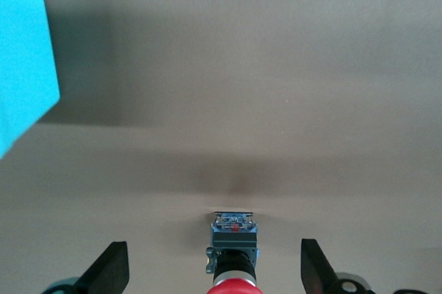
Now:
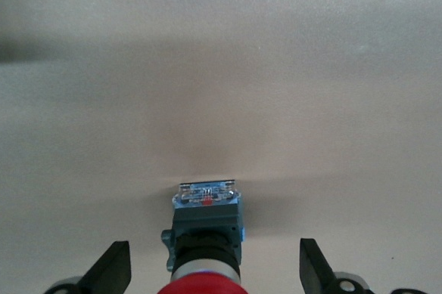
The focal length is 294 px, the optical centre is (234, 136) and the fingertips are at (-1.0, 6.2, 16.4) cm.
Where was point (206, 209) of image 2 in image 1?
[234, 235]
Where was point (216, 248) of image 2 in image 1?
[241, 263]
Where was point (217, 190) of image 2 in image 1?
[241, 220]
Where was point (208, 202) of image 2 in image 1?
[235, 229]
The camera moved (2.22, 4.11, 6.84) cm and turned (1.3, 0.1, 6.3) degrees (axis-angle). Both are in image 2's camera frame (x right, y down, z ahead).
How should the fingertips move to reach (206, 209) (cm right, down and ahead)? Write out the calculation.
Match in image 1: (234, 235)
Lens distortion: small
Corrected for the turn = (234, 235) rotated by (-1.3, -0.1, -6.3) degrees = (245, 242)
Parallax in x = 245 - 206 = 39 px
Pixels from centre = 245 - 234 = 11 px
Depth = (focal length * move right - pixels from centre * move ahead) / parallax = (294 * 2.22 - 11 * 6.84) / 39 = (652.68 - 75.24) / 39 = 577.44 / 39 = 14.8 cm
Right of the camera = (x - centre x) * depth / focal length = (206 - 234) * 14.8 / 294 = -1.4 cm
Down from the camera = (y - centre y) * depth / focal length = (209 - 136) * 14.8 / 294 = 3.7 cm
Offset = (right, down, depth) - fingertips = (-1.4, 3.7, 14.8) - (-1.0, 6.2, 16.4) = (-0.4, -2.5, -1.6) cm
Between the fingers? no
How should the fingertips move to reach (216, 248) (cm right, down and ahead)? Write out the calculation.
Match in image 1: (241, 263)
Lens distortion: small
Corrected for the turn = (241, 263) rotated by (-1.3, -0.1, -6.3) degrees = (255, 269)
Parallax in x = 255 - 216 = 39 px
Pixels from centre = 255 - 234 = 21 px
Depth = (focal length * move right - pixels from centre * move ahead) / parallax = (294 * 2.22 - 21 * 6.84) / 39 = (652.68 - 143.64) / 39 = 509.04 / 39 = 13.1 cm
Right of the camera = (x - centre x) * depth / focal length = (216 - 234) * 13.1 / 294 = -0.8 cm
Down from the camera = (y - centre y) * depth / focal length = (248 - 136) * 13.1 / 294 = 5.0 cm
Offset = (right, down, depth) - fingertips = (-0.8, 5.0, 13.1) - (-1.0, 6.2, 16.4) = (0.2, -1.2, -3.3) cm
Between the fingers? maybe
